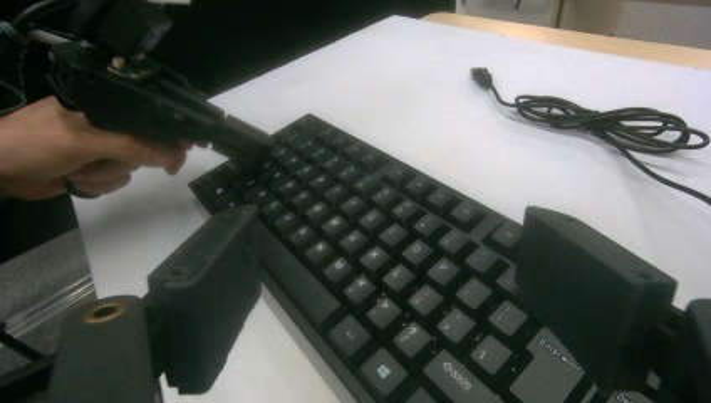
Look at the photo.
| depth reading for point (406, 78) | 40.8 cm. |
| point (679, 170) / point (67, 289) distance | 144.6 cm. |
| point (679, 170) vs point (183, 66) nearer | Point (679, 170). |
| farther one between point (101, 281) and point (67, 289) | Point (67, 289). |
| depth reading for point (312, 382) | 18.1 cm. |
